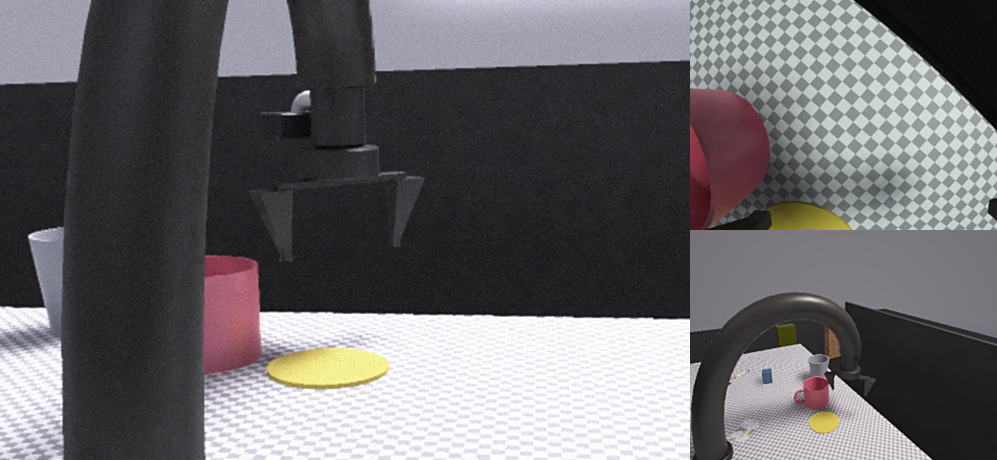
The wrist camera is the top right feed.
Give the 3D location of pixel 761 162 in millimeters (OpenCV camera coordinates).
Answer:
(-58, 34, 163)

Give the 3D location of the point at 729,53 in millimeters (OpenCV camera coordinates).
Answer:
(-93, -48, 176)

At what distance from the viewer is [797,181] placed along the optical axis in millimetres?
179

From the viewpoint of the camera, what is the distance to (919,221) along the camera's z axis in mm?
176

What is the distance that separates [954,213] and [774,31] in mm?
205

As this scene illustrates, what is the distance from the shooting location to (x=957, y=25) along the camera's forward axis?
67.1cm

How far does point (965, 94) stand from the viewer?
1007 millimetres

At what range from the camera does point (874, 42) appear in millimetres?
168

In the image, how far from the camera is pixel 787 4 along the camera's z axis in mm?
170

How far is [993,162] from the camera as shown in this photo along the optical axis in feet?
0.552

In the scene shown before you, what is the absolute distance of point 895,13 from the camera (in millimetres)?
972

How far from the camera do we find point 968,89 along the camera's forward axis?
1.004 metres

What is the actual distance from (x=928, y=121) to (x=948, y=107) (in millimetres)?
18

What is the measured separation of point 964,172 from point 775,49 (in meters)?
0.176

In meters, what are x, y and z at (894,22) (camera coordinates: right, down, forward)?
(0.225, -0.415, 1.006)
